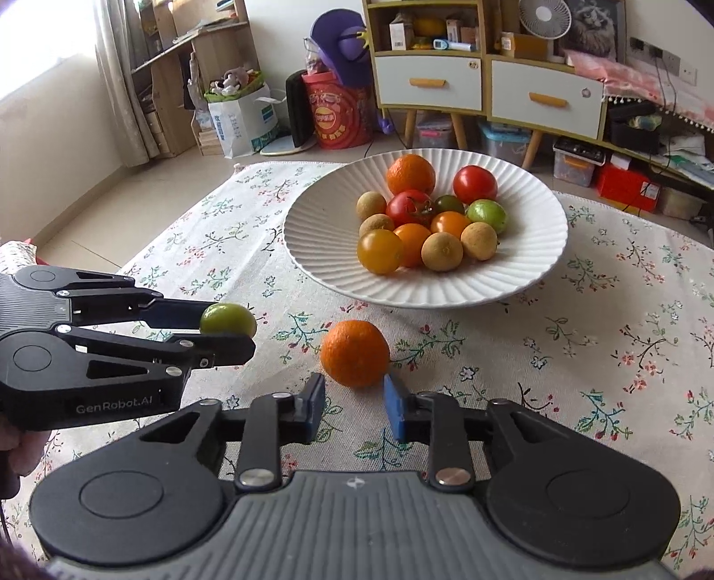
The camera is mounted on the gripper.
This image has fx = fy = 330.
proximity winner the spot at x=115, y=364 vs the plate at x=313, y=263 = spot at x=115, y=364
Euclidean the plate at x=313, y=263–the mandarin at x=355, y=359 (m) = 0.069
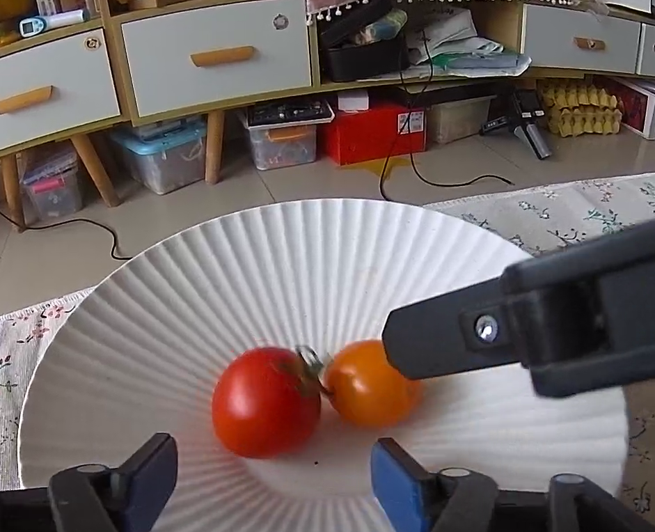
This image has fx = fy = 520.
proximity winner the spot at x=609, y=97 vs the drawer cabinet at x=221, y=53 = drawer cabinet at x=221, y=53
Euclidean the drawer cabinet at x=221, y=53–the red tomato at x=266, y=402 (m) = 0.895
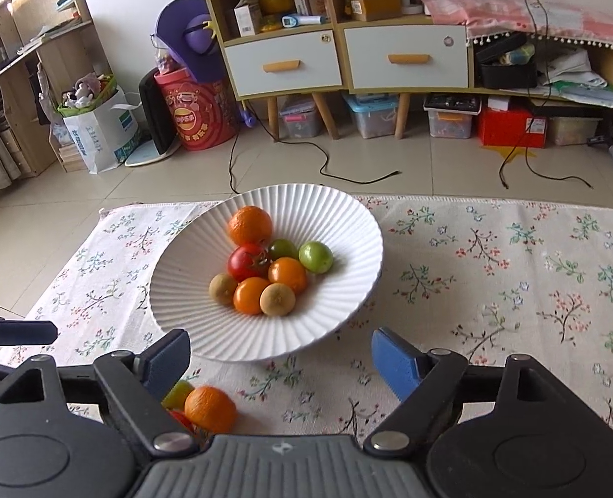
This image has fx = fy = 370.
proximity winner the spot at x=271, y=104 vs the white ribbed plate at x=333, y=229 = white ribbed plate at x=333, y=229
Euclidean the white ribbed plate at x=333, y=229–the spot at x=271, y=104 (m) = 0.968
